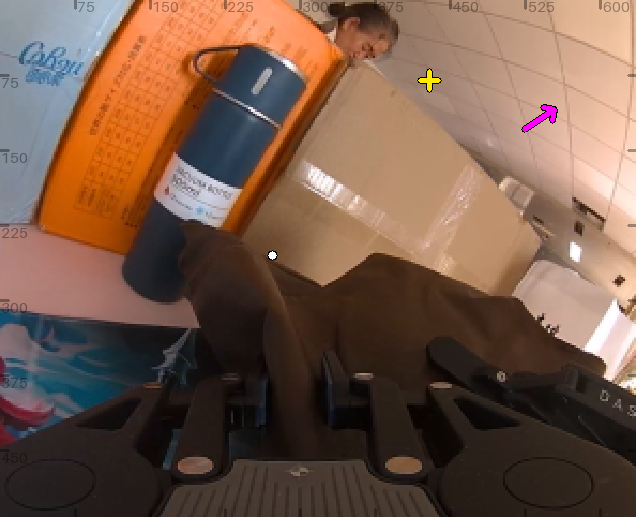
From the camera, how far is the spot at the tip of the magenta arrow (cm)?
Around 255.7 cm.

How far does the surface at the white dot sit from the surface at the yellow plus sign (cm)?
About 441.6 cm.

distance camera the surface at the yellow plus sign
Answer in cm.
I'd say 389.8 cm.

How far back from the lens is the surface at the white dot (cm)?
I'd say 36.3 cm.

